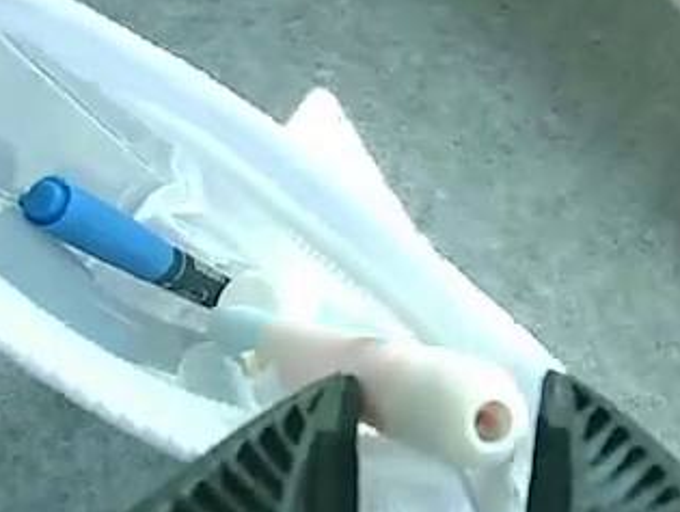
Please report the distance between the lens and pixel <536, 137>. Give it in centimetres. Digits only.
41.7
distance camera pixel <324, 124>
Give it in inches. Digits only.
15.3
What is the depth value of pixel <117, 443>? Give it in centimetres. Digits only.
29.5
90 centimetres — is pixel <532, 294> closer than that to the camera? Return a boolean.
true
